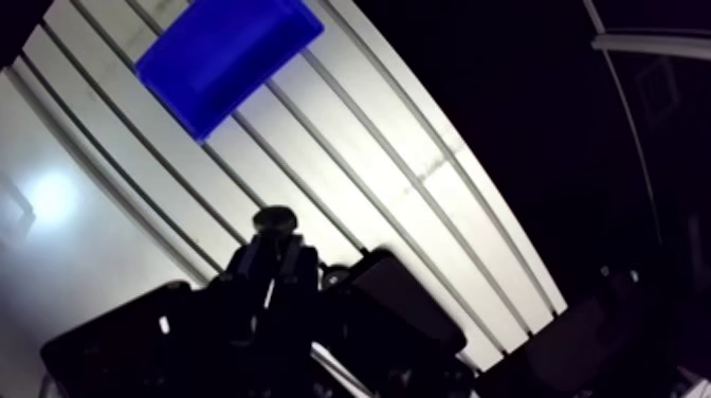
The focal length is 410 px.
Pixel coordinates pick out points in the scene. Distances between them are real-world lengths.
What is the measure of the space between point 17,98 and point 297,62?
0.360 m

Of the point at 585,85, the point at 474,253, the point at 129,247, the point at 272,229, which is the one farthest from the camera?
the point at 585,85

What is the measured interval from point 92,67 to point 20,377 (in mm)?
570

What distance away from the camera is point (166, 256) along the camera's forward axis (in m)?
0.455

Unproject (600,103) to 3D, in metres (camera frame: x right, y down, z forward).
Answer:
(1.047, -0.449, 1.429)

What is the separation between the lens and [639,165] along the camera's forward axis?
155.1 cm

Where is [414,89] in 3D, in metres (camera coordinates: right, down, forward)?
(0.069, -0.132, 0.427)

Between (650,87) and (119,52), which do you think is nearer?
(119,52)

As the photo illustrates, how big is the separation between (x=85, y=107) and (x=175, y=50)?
137 millimetres

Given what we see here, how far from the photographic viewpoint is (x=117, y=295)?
1.535 feet

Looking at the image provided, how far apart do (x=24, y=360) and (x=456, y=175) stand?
29.43 inches

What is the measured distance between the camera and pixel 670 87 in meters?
1.425

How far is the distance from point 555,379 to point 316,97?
4.393 feet

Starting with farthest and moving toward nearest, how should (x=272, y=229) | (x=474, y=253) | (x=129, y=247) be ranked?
(x=474, y=253)
(x=129, y=247)
(x=272, y=229)

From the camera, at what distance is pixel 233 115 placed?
0.421 meters

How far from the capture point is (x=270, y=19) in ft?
1.255

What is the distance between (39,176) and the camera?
0.400m

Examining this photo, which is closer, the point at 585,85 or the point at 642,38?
the point at 642,38

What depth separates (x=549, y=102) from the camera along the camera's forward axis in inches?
55.22

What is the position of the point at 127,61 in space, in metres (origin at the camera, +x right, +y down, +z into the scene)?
(-0.254, -0.168, 0.387)

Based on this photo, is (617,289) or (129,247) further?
(617,289)

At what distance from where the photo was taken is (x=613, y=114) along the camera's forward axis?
4.762 feet

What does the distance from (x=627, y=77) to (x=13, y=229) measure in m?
2.033
